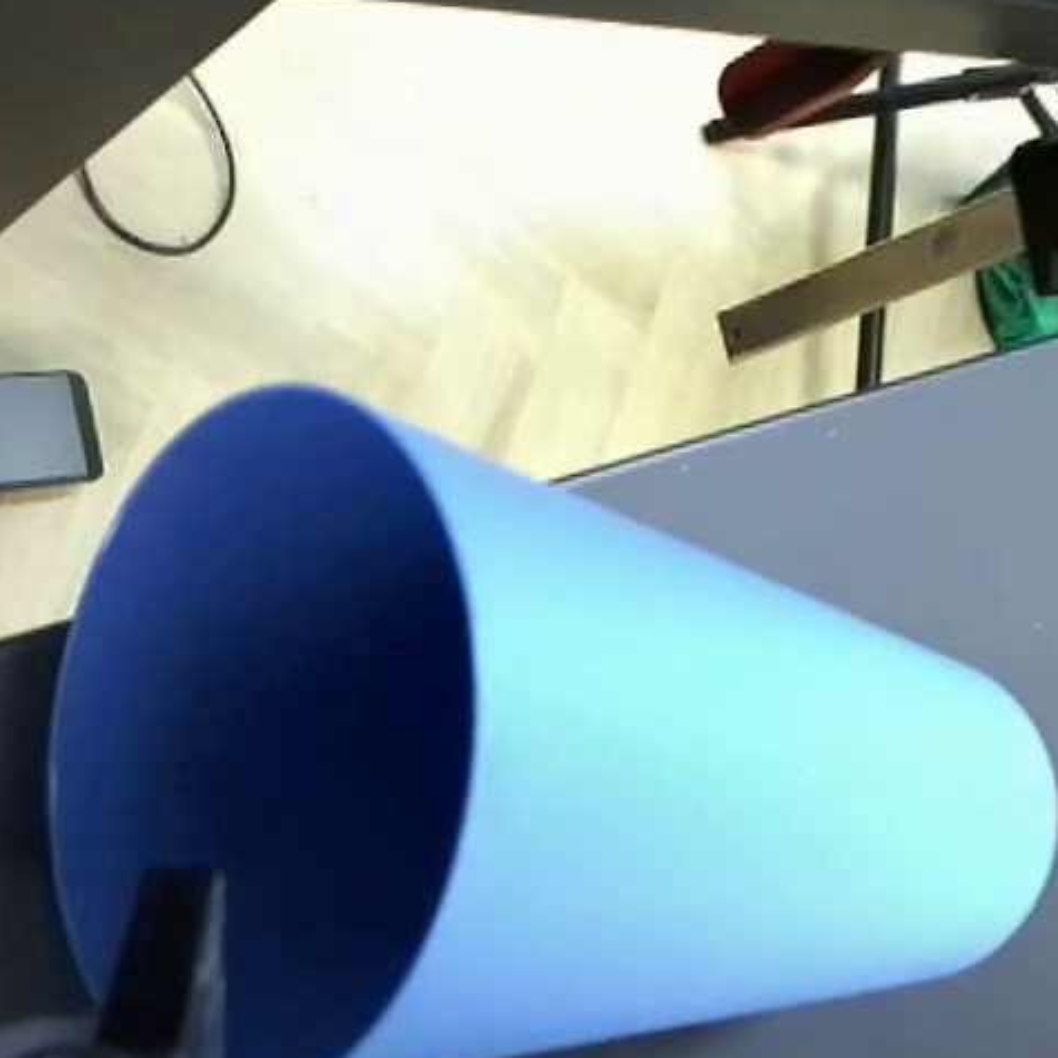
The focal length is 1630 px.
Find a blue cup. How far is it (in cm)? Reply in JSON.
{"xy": [593, 802], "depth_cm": 17.4}
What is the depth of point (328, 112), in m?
1.221
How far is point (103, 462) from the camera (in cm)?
106.4
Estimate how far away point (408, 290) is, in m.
1.251
